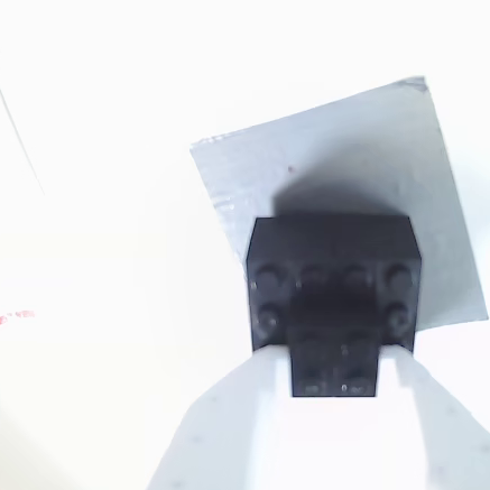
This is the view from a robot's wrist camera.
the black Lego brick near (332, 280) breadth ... 3 centimetres.
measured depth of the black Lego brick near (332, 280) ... 11 centimetres.
